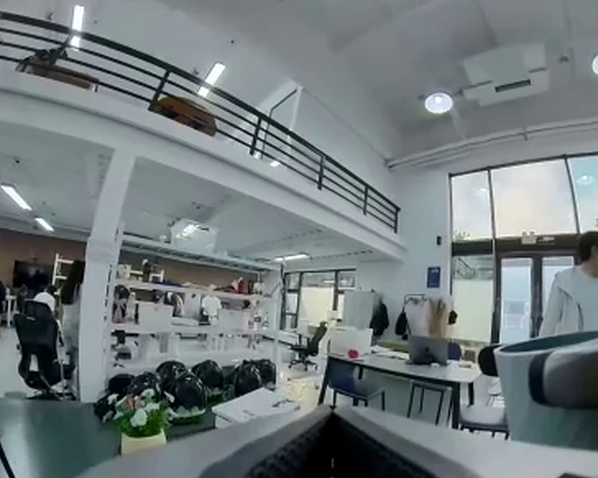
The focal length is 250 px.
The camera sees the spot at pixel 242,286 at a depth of 296 centimeters.
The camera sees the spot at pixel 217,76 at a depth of 467 centimeters.
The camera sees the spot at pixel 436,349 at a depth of 147 centimeters.
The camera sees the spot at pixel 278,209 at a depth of 338 centimeters.
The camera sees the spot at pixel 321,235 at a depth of 513 centimeters.
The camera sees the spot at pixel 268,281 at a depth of 350 centimeters.
